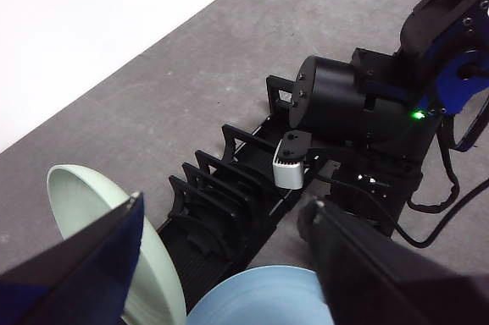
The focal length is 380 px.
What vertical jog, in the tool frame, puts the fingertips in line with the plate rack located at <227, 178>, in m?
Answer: 0.137 meters down
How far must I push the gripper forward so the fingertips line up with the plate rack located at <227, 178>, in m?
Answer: Approx. 0.277 meters
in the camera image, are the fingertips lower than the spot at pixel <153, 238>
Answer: No
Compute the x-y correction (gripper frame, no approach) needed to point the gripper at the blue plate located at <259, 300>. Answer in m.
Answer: 0.036 meters right / 0.230 meters down
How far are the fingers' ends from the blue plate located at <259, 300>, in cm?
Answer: Approx. 30.2 centimeters
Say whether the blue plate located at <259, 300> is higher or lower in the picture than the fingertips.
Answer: Lower
